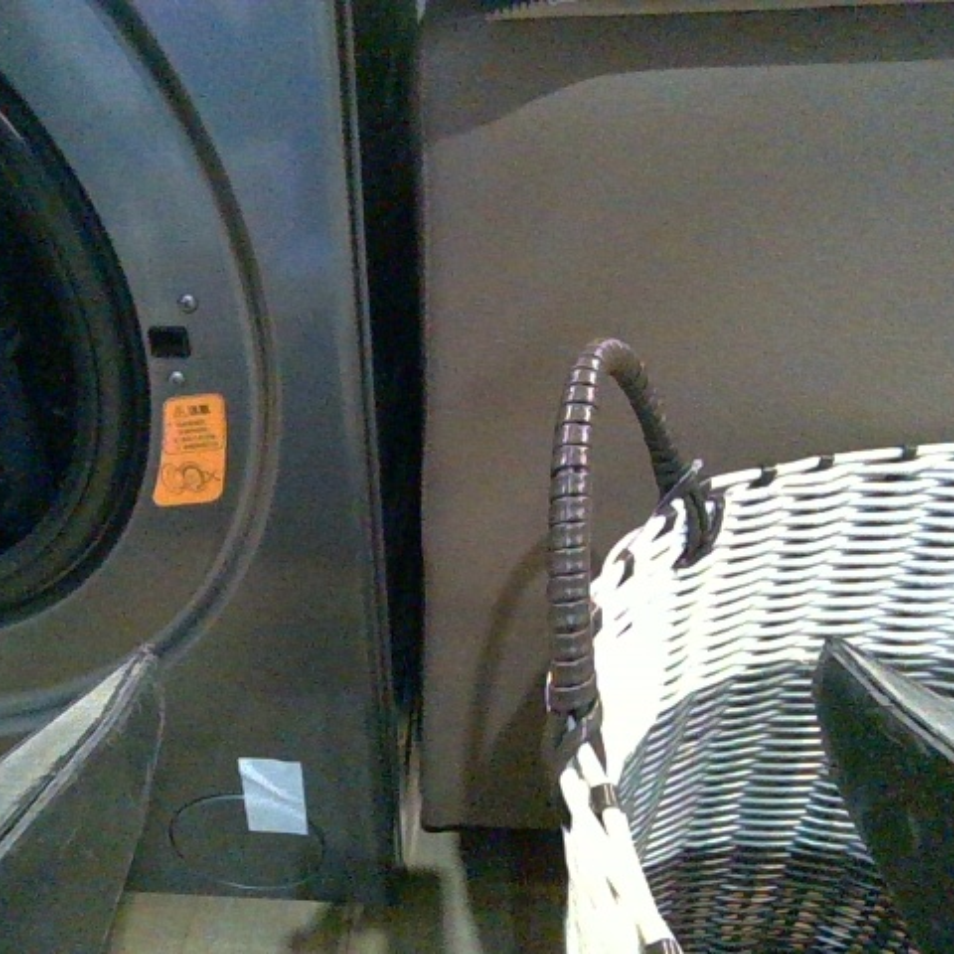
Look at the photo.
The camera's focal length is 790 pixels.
Input: I'm aiming for the woven basket at (801, 599): left or right from here?
Output: The woven basket at (801, 599) lies to the gripper's right.
Input: How far past the fingertips, in the pointing direction, is the woven basket at (801, 599)?
Output: The approach depth from the fingertips to the woven basket at (801, 599) is about 21.9 centimetres.
